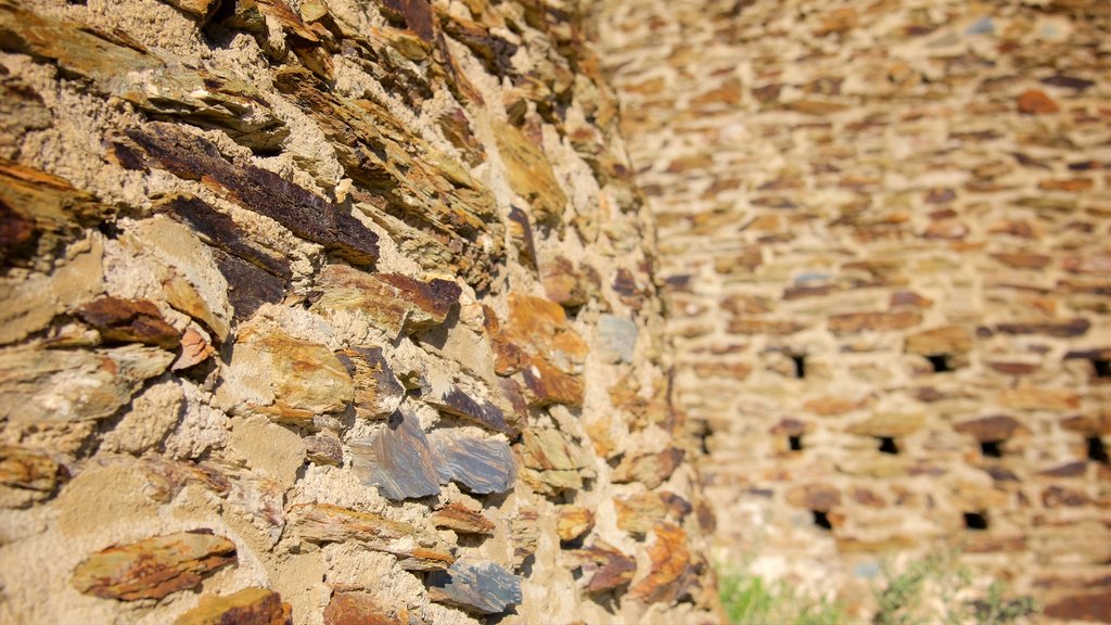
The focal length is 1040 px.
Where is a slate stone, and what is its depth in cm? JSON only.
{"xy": [258, 191], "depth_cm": 112.9}
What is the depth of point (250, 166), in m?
1.130
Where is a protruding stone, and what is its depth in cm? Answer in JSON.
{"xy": [153, 566], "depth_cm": 92.1}
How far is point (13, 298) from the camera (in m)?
0.888
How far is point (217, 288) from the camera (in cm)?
105.9
